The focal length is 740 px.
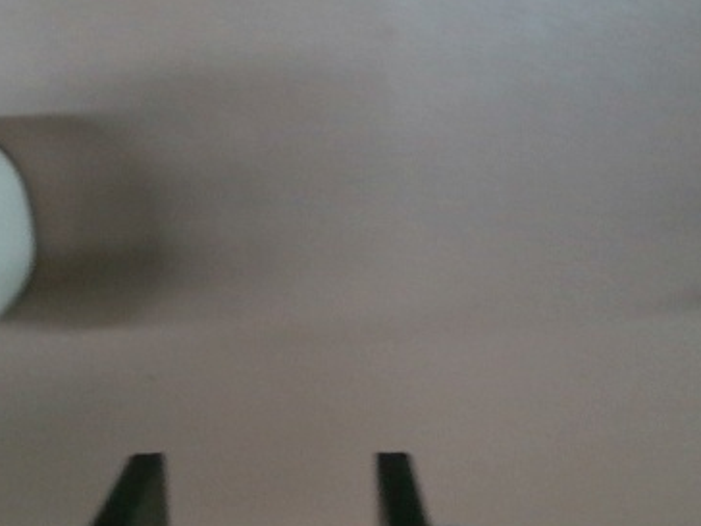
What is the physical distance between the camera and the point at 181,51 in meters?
0.435

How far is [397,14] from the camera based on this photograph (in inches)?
16.95

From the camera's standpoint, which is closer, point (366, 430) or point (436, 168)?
point (436, 168)

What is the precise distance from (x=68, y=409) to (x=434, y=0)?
1.176ft

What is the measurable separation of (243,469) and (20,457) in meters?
0.156

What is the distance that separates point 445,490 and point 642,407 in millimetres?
144

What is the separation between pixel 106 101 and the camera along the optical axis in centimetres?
44.3

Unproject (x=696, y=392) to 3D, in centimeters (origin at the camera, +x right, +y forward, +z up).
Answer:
(23.0, 50.8, -8.6)

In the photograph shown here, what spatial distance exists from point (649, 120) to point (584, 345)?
5.92 inches

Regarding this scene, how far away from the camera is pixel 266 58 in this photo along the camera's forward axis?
437 millimetres

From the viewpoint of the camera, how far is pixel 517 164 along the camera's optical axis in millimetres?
459

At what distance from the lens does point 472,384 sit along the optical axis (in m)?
0.504

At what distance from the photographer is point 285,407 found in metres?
0.507

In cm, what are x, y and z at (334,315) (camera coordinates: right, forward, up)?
(-1.1, 48.7, -3.3)

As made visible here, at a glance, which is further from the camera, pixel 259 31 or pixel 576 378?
pixel 576 378

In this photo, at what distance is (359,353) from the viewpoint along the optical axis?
49.6cm

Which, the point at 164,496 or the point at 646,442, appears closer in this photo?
the point at 164,496

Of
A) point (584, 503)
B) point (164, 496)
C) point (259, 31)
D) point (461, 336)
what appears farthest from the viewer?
point (584, 503)

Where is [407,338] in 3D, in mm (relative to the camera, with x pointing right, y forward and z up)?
(37, 493, -49)

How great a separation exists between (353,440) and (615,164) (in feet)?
0.817

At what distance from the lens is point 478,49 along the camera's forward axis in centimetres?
43.8

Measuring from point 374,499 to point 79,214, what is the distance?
279 millimetres

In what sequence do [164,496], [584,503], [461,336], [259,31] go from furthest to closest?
[584,503] → [461,336] → [259,31] → [164,496]
